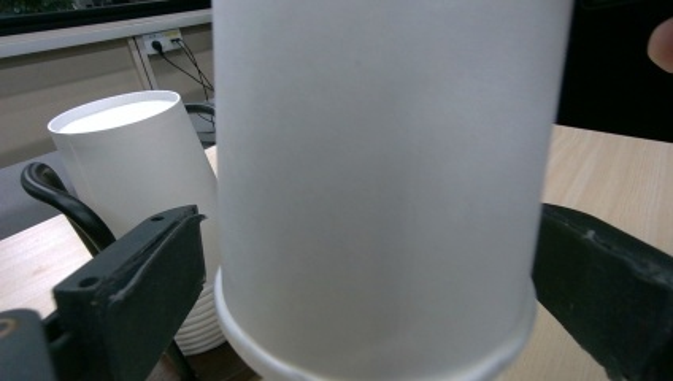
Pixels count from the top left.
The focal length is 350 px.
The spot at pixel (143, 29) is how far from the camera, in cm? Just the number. 109.8
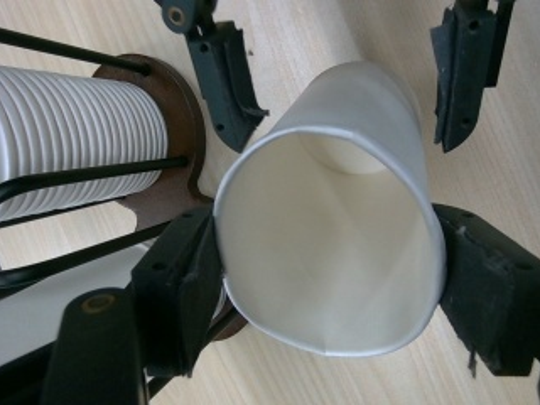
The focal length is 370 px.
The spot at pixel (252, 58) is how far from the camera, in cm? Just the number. 21.6
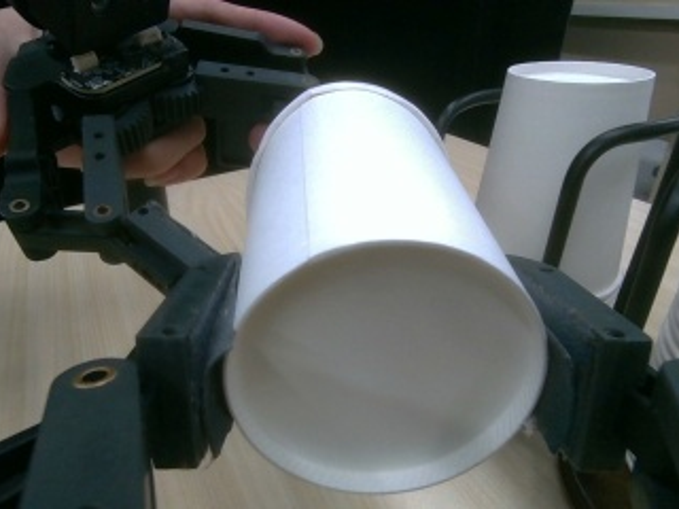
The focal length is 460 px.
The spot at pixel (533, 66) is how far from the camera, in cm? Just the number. 19.8
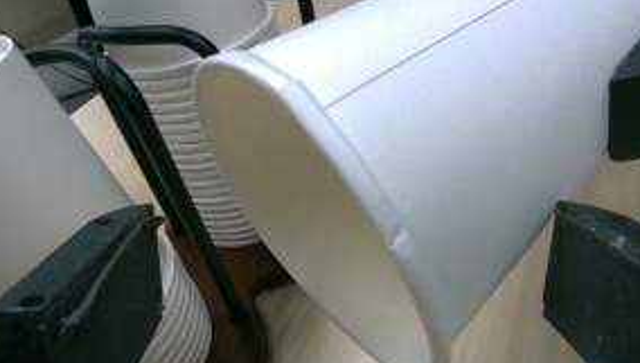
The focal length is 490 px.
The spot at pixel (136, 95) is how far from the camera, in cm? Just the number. 14.4
